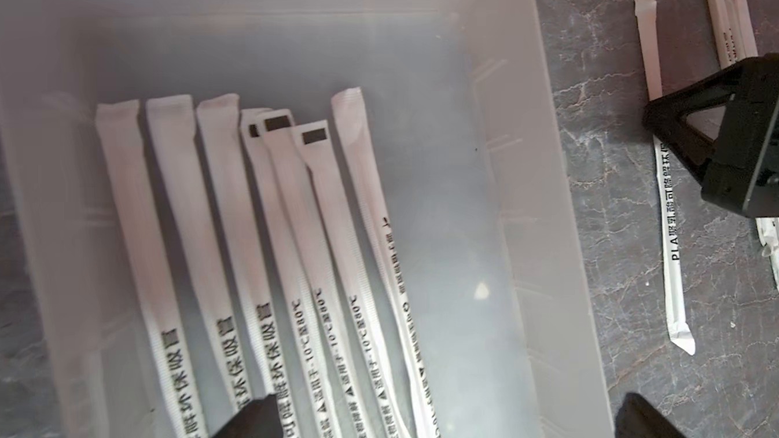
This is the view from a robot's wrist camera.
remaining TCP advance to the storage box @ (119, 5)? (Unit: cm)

10.2

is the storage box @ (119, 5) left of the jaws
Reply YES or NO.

YES

